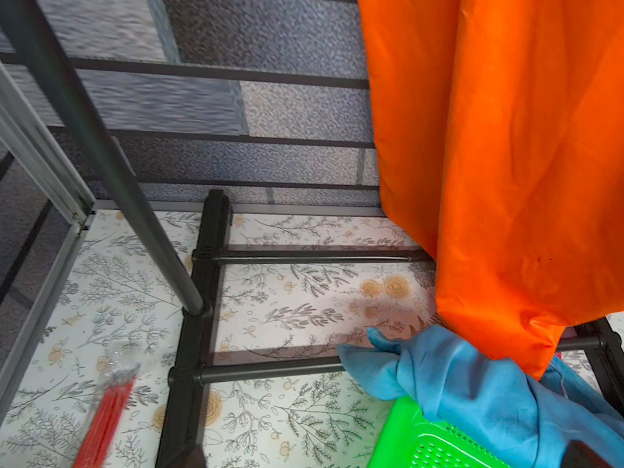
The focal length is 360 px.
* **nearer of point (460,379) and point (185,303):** Point (460,379).
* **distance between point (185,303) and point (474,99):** 373mm.
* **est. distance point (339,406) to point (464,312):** 190mm.
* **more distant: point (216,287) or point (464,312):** Point (216,287).
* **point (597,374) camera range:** 432mm.
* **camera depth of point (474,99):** 275mm.
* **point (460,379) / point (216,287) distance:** 337mm.
